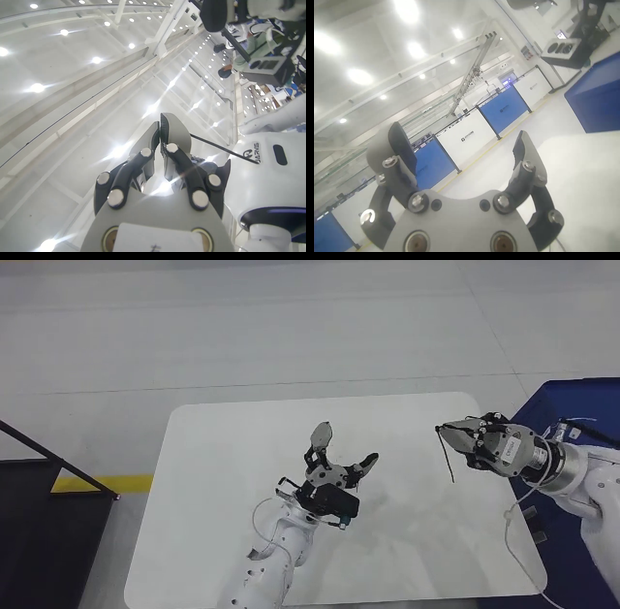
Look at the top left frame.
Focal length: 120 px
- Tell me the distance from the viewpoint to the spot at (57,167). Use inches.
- Roughly 100.0 in.
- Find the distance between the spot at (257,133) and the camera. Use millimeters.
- It's roughly 397 mm from the lens.
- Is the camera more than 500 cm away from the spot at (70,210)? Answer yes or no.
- No
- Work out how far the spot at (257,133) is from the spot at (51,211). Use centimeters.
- ~375.9 cm
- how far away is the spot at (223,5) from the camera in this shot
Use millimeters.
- Its depth is about 158 mm.
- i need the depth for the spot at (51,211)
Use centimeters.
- 220.2 cm, roughly.
